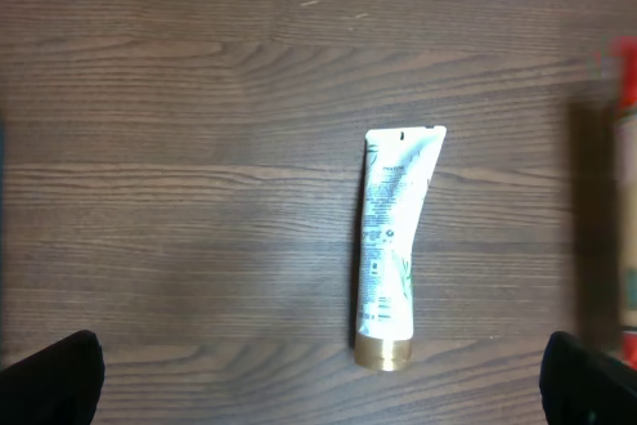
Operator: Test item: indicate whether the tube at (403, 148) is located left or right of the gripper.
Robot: Right.
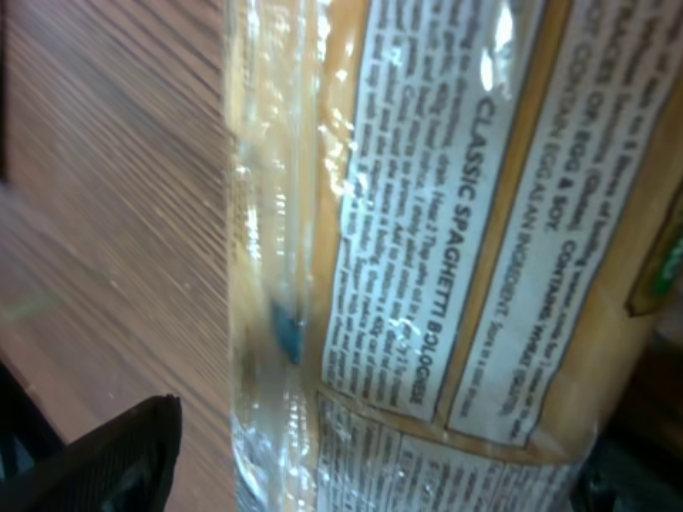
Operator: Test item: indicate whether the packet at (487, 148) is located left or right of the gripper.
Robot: Right.
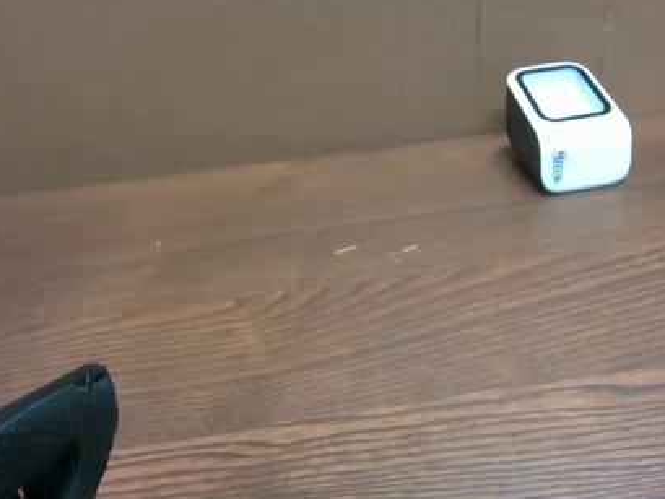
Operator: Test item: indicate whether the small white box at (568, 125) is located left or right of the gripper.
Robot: Right.
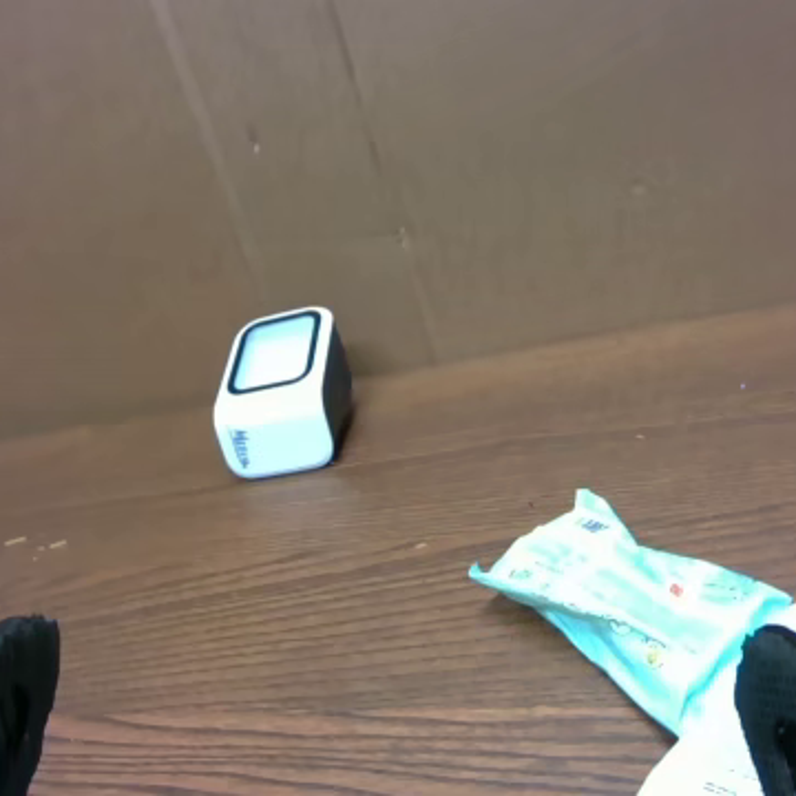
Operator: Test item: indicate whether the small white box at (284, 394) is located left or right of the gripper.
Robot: Left.
